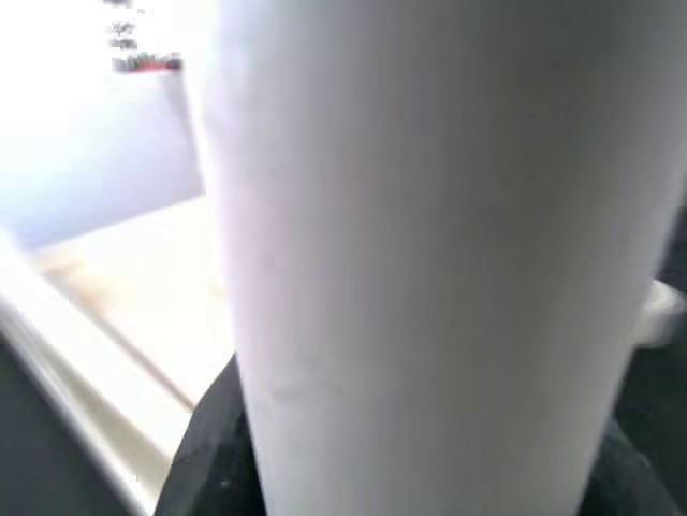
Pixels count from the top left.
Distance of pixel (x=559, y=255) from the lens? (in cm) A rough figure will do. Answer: 5 cm
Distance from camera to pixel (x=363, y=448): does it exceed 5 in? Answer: No
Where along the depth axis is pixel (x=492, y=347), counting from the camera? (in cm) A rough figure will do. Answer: 6 cm
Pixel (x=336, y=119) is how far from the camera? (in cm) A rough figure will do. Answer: 5 cm
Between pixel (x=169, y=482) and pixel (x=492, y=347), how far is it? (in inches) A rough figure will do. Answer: 2 in
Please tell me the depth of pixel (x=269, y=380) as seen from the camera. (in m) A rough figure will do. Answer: 0.06 m
